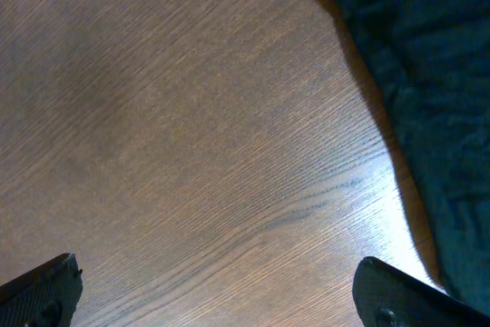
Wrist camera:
**Question:** Looking at the image, how far left or right of the fingertips is the dark garment at (434, 44)? Roughly is fine.
**Answer:** Just about 15 cm to the right.

**Question:** you need to point at the dark garment at (434, 44) - up or down in your camera picture?
**Answer:** Shift up.

**Question:** how far forward along the gripper's pointing direction is the dark garment at (434, 44) relative to the finger tips
Roughly is fine.
**Answer:** Approx. 15 cm.

